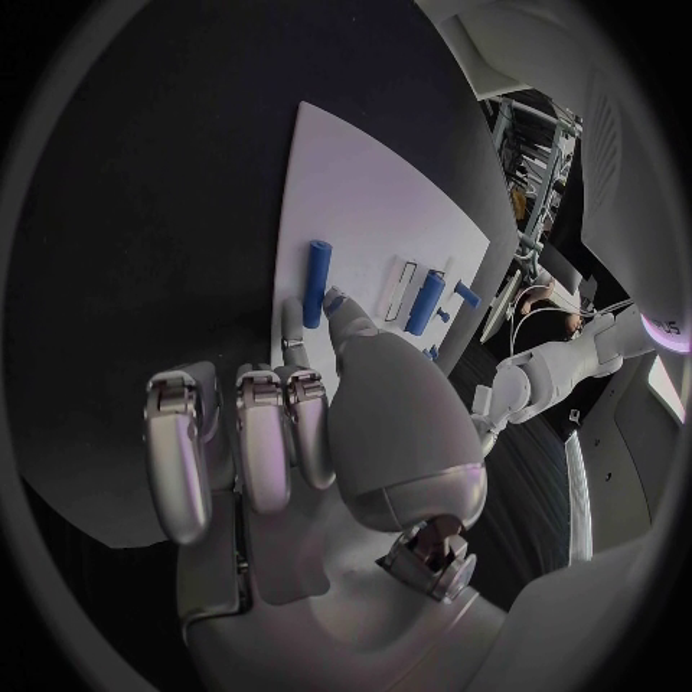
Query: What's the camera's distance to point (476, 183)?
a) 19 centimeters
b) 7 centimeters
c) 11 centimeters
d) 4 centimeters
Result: a
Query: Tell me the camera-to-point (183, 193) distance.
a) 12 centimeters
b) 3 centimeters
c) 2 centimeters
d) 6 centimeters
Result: d
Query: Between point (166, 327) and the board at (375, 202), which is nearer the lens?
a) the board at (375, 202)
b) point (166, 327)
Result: b
